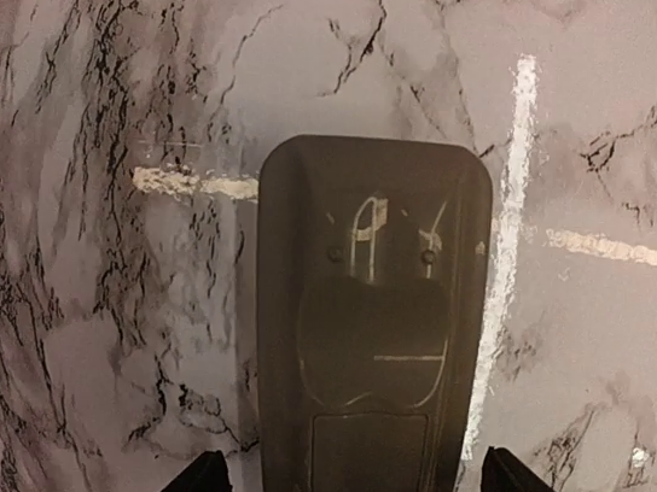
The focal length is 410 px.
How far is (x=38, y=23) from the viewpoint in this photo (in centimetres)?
9.0

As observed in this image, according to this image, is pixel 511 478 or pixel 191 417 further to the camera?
pixel 191 417

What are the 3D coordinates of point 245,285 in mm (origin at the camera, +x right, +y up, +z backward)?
(-20, -9, -97)

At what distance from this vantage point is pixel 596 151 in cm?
9.3

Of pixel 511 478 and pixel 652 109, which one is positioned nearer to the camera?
pixel 511 478

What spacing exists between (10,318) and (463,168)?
0.133 meters

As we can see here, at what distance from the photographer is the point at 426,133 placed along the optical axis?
0.306ft

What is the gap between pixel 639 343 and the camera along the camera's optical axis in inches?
3.89

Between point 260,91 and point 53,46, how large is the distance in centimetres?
6.7

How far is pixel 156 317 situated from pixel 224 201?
1.38 inches

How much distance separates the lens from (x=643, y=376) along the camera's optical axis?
100 millimetres

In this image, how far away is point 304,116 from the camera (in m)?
0.093

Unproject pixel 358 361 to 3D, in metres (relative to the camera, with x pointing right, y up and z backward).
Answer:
(0.006, -0.022, -0.075)

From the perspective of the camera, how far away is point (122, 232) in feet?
0.315

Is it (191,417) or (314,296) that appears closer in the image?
(314,296)

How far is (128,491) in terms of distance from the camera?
0.343ft

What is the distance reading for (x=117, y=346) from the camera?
0.099m

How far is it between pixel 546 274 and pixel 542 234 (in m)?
0.011

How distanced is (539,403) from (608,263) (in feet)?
0.148

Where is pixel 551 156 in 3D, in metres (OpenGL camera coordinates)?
(0.057, 0.024, -0.093)

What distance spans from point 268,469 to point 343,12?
111 millimetres
